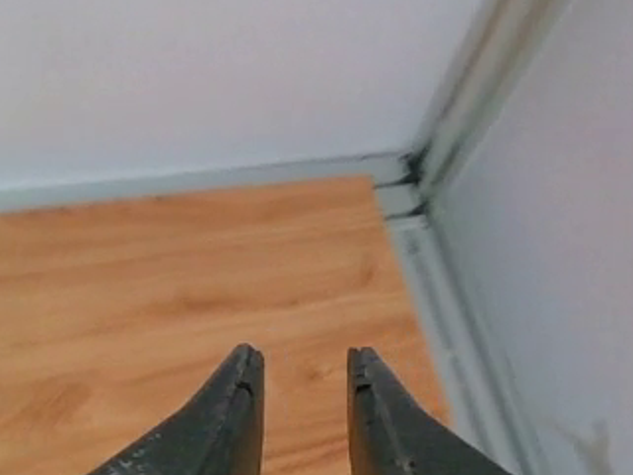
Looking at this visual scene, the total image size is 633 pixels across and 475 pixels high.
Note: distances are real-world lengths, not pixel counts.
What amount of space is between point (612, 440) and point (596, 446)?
1.7 centimetres

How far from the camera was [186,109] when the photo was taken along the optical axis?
1.709 ft

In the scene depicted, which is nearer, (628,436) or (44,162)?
(628,436)

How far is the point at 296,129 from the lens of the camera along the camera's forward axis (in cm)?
57.0

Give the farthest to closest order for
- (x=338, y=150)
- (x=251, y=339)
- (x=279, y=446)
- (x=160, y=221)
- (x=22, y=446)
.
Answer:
1. (x=338, y=150)
2. (x=160, y=221)
3. (x=251, y=339)
4. (x=279, y=446)
5. (x=22, y=446)

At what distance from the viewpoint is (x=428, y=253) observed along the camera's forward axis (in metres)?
0.593

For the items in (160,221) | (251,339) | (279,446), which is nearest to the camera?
(279,446)

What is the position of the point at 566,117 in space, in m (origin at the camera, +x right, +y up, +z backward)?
(0.154, 0.074, -0.475)

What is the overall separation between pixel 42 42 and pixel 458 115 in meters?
0.295

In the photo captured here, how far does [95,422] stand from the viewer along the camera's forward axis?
458 millimetres

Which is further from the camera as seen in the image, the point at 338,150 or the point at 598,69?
the point at 338,150

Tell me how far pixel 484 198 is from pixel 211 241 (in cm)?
20.6

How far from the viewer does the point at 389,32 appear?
51.1 centimetres

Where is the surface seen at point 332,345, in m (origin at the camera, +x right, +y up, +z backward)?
(0.010, -0.073, -0.516)

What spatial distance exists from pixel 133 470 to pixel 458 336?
48.6 centimetres

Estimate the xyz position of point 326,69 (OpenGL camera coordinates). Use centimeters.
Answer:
(0.6, 11.3, -52.5)

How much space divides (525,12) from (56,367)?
0.368 metres

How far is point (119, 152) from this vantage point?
537 millimetres

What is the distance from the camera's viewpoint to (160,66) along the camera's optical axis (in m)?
0.481

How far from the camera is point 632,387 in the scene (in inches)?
17.49

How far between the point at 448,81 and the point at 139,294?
269 millimetres

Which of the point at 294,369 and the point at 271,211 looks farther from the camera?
the point at 271,211

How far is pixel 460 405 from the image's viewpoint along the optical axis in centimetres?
52.2
